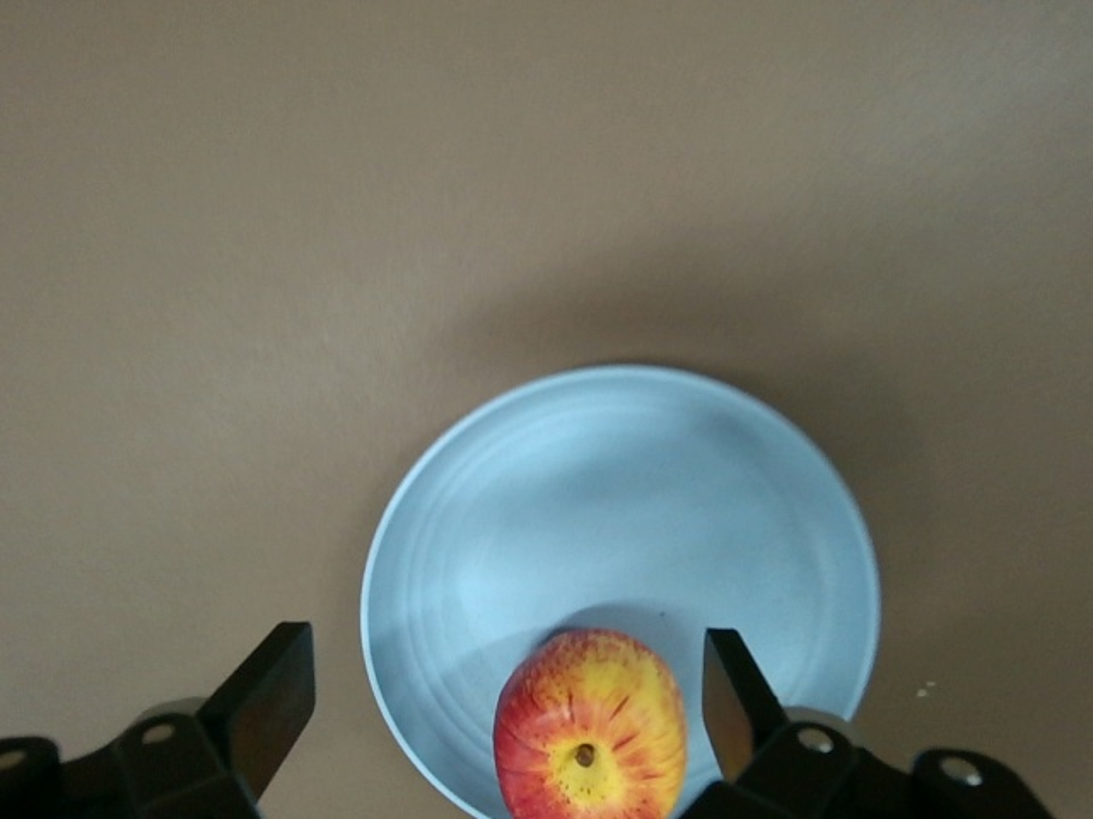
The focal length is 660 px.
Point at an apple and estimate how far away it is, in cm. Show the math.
Location: (591, 722)
Edges: (494, 723), (687, 723)
Apparent size = 687 − 494 = 193 px
Actual size ≈ 6.9 cm
Distance from the camera = focal length × actual size ÷ apparent size = 660 × 6.9 ÷ 193 = 23.6 cm
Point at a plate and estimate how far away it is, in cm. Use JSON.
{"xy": [632, 495], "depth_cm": 27.0}
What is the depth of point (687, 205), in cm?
25.8
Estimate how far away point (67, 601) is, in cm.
28.1
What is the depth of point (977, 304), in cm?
26.3
